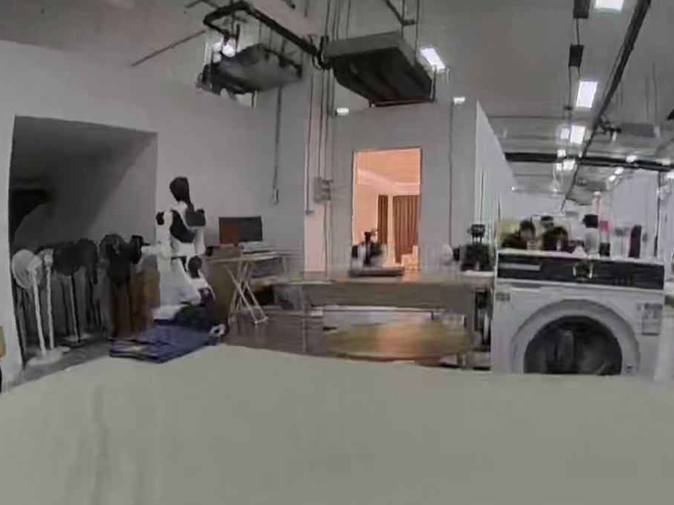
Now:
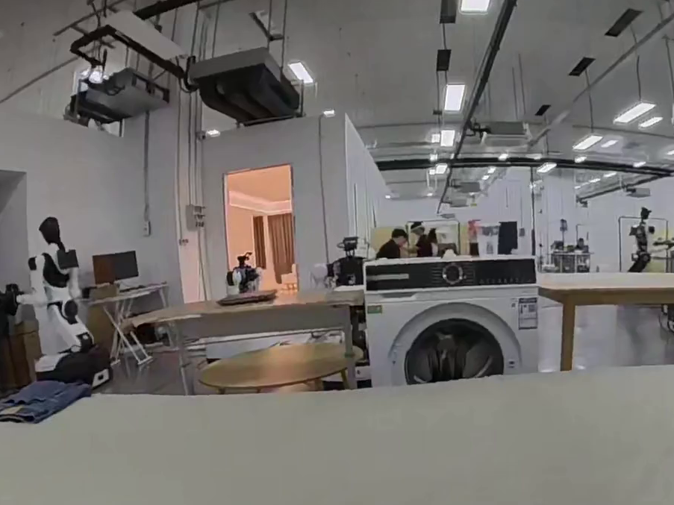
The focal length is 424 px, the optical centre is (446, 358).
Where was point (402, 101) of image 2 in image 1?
[533, 94]
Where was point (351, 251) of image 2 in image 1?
[478, 238]
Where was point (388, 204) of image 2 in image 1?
[513, 196]
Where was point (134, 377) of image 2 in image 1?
[250, 334]
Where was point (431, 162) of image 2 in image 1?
[559, 157]
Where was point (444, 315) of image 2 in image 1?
[569, 310]
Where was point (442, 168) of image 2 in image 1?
[570, 165]
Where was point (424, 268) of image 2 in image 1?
[554, 261]
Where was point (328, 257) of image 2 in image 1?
[452, 242]
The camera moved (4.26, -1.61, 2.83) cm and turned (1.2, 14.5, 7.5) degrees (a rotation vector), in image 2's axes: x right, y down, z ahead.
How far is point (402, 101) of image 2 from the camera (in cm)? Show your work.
In image 1: (533, 94)
Lens distortion: too large to triangulate
Depth by eye: about 782.4 cm
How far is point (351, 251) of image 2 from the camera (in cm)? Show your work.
In image 1: (478, 238)
Lens distortion: small
Without the rotation = (478, 238) rotated by (-1.2, -14.5, -7.5) degrees = (355, 249)
Shift in x = 355 - 351 = 4 px, too small to triangulate
Depth by eye: about 273.4 cm
